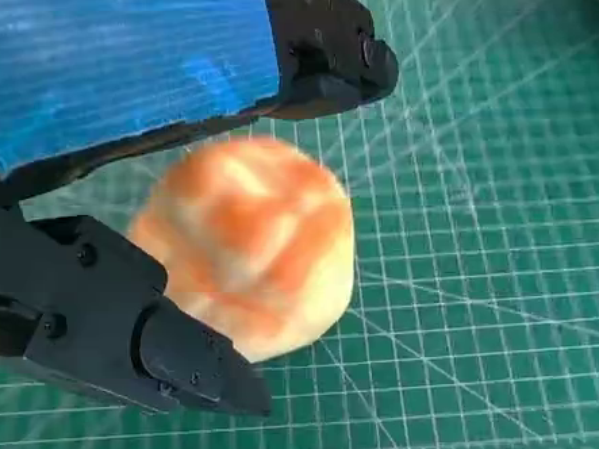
Checking: how far is pixel (564, 180) from my camera right now? 8.4 inches.
Do you think pixel (122, 437) or the mat @ (536, 264) is closer to the camera? Pixel (122, 437).
Let me check the distance from pixel (365, 129) to the mat @ (536, 264). 3.4 inches.
distance camera pixel (559, 217) 8.2 inches.
What is the range offset of pixel (365, 129) behind pixel (506, 422)? 2.0 inches.
